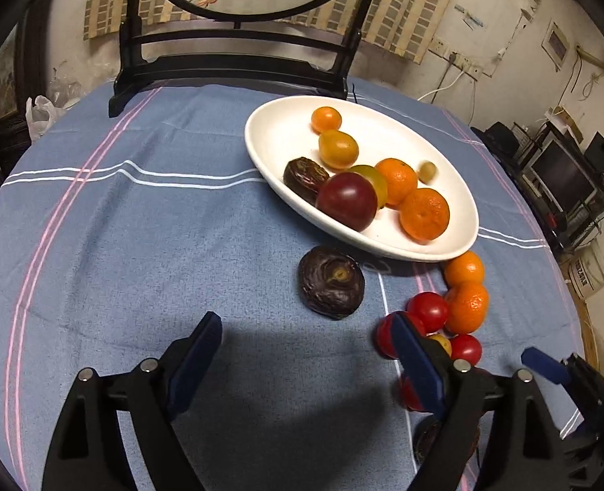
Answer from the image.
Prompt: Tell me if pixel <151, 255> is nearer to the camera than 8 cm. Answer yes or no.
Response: No

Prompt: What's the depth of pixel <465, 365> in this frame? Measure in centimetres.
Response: Roughly 6.6 cm

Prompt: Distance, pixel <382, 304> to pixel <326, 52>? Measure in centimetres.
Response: Roughly 106.0 cm

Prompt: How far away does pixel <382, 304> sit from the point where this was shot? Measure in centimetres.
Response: Roughly 16.6 cm

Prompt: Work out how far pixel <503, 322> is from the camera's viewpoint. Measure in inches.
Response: Roughly 7.1 in

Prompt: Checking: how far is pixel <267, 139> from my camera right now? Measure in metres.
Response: Roughly 0.225 m

